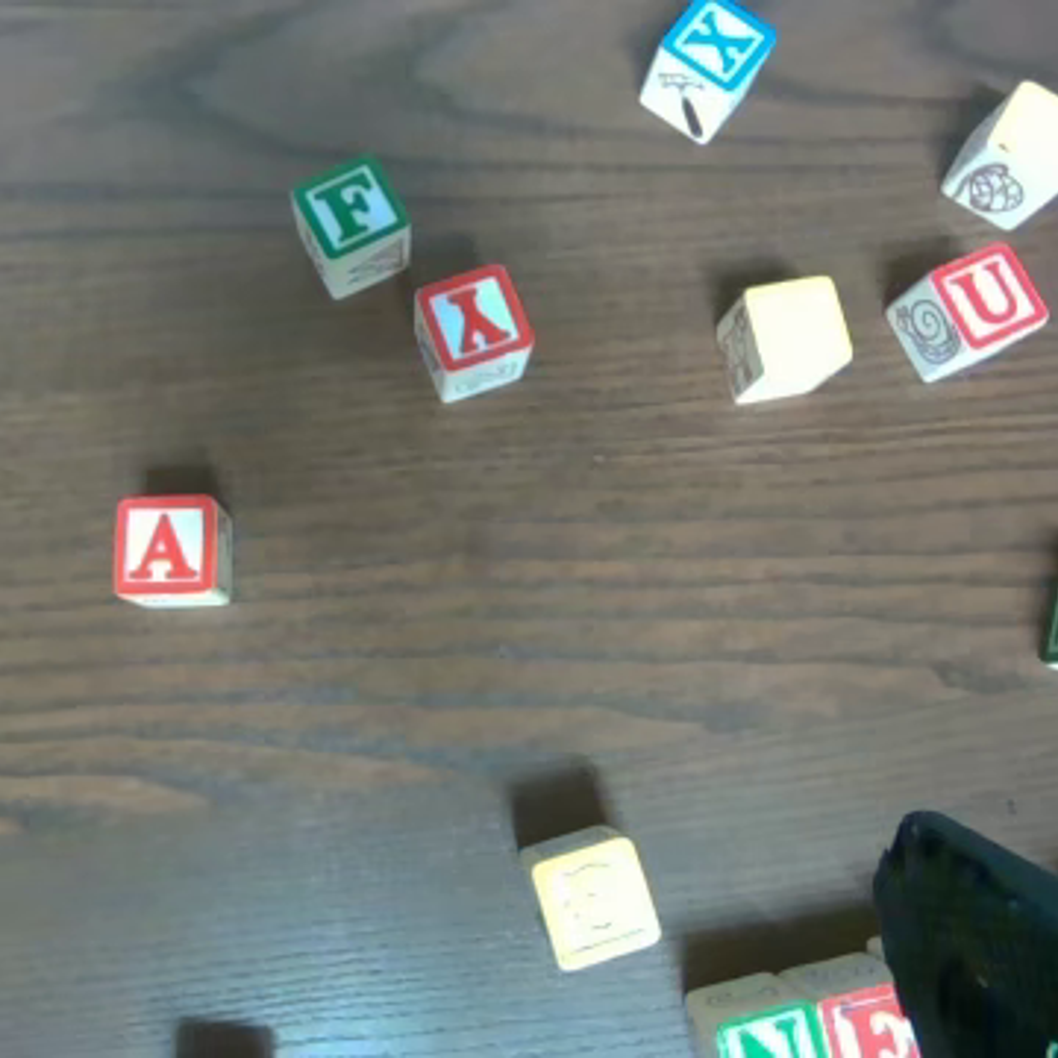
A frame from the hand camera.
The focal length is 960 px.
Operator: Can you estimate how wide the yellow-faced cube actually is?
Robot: 32 mm
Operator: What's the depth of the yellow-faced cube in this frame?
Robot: 271 mm
